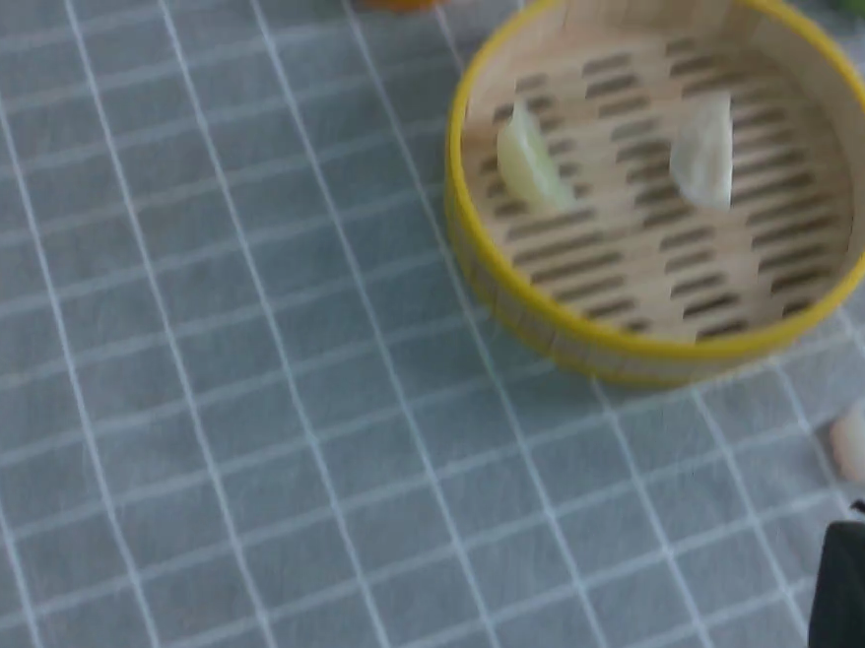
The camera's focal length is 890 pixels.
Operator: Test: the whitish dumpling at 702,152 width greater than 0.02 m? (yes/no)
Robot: yes
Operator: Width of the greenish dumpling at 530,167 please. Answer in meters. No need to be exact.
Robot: 0.03 m
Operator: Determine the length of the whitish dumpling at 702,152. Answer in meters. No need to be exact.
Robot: 0.05 m
